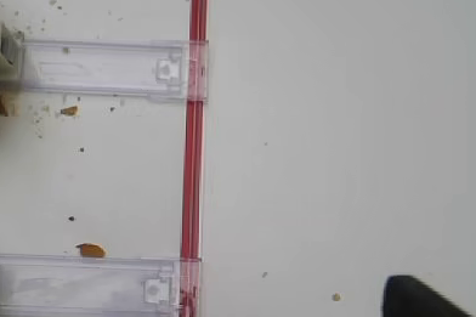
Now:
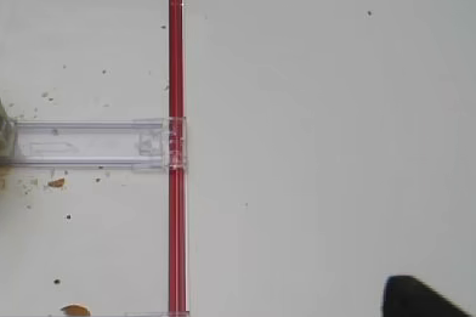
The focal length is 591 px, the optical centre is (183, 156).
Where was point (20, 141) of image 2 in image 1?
[28, 61]
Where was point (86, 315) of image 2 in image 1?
[101, 255]
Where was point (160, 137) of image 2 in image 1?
[180, 64]
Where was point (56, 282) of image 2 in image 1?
[70, 219]
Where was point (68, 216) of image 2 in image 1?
[82, 149]
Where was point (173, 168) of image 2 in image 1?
[191, 100]
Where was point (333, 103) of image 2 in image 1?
[371, 27]
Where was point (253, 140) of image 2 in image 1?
[279, 69]
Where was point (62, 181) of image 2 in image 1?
[75, 109]
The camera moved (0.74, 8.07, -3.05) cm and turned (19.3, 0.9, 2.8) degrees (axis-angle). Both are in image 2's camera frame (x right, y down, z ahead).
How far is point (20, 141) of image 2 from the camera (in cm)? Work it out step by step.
In image 1: (28, 61)
Lens distortion: small
Without the rotation = (28, 61) rotated by (-19.3, -0.9, -2.8) degrees = (18, 270)
Disparity in y = 270 − 141 = 129 px
Pixels from centre = 270 − 156 = 114 px
Depth = (focal length × move down − pixels from centre × move ahead) ÷ disparity = (591 × 8.07 − 114 × (-3.05)) ÷ 129 = (4769.37 − (-347.7)) ÷ 129 = 5117.07 ÷ 129 = 39.7 cm
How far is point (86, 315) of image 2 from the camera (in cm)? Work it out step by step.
In image 1: (101, 255)
Lens distortion: small
Without the rotation = (101, 255) rotated by (-19.3, -0.9, -2.8) degrees = (91, 486)
Disparity in y = 486 − 315 = 171 px
Pixels from centre = 486 − 156 = 330 px
Depth = (focal length × move down − pixels from centre × move ahead) ÷ disparity = (591 × 8.07 − 330 × (-3.05)) ÷ 171 = (4769.37 − (-1006.5)) ÷ 171 = 5775.87 ÷ 171 = 33.8 cm
